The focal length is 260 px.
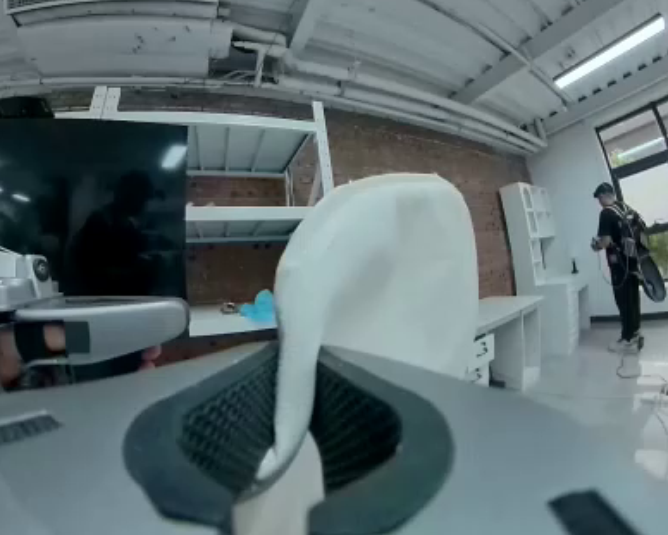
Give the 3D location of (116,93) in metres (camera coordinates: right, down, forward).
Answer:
(-0.850, -0.659, 0.666)

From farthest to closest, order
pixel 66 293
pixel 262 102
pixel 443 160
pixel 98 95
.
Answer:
pixel 443 160 > pixel 262 102 > pixel 98 95 > pixel 66 293

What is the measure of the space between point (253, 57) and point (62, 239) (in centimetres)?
168.2

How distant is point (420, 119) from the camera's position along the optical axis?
209.7 cm

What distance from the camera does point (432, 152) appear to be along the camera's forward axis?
93.19 inches

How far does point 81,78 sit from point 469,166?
3549mm

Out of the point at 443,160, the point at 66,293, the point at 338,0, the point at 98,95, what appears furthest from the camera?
the point at 443,160

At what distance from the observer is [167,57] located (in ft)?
3.455

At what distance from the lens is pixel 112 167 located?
0.555m

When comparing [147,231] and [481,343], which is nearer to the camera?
[147,231]

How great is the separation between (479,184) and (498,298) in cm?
125.3

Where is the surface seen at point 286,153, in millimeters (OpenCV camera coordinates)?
(-253, -619, 1313)

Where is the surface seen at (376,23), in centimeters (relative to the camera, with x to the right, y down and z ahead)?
(36.1, -172.0, 137.9)

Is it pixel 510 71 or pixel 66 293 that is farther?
pixel 510 71

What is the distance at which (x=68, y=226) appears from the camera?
50.2 cm

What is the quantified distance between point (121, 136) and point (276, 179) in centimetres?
110.0

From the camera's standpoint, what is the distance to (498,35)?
1476 mm

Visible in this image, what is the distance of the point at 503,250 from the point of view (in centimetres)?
277.8

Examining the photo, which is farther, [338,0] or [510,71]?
[510,71]

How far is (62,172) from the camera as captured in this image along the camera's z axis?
1.584 ft

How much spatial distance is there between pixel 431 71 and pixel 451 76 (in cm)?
25.1

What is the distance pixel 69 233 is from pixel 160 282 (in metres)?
0.306

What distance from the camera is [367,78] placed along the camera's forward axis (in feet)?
5.034
